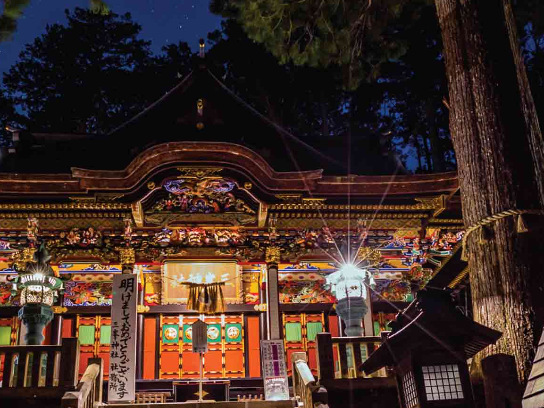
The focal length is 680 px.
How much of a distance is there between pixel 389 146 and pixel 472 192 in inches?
418

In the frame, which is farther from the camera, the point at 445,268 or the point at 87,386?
the point at 445,268

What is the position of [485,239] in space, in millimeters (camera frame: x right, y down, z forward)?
(2082, 338, 7124)

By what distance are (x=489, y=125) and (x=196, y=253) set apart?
8356mm

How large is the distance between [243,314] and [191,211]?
2.68 meters

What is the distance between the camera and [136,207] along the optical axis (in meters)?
13.2

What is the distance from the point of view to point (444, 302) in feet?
18.9

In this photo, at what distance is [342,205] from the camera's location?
13626 mm

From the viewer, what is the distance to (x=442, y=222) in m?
14.3

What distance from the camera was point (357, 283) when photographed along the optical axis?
41.7ft

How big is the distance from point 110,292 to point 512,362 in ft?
36.7

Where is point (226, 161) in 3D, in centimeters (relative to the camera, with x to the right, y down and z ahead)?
(-89, -81, 1300)

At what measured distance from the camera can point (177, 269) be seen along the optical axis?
15013 millimetres

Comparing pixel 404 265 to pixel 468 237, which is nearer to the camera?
pixel 468 237

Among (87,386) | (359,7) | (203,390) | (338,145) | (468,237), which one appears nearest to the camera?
(468,237)

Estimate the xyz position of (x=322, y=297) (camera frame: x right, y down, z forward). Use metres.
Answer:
(1.05, 2.03, 15.37)

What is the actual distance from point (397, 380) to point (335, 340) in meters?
3.20

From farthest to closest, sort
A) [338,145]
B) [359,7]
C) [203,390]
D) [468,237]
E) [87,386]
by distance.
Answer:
[338,145] → [203,390] → [359,7] → [87,386] → [468,237]

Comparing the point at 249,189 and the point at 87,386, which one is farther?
the point at 249,189

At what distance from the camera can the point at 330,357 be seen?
8911mm

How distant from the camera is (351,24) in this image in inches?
477

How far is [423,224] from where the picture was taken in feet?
46.4

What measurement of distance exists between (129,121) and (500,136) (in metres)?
11.6
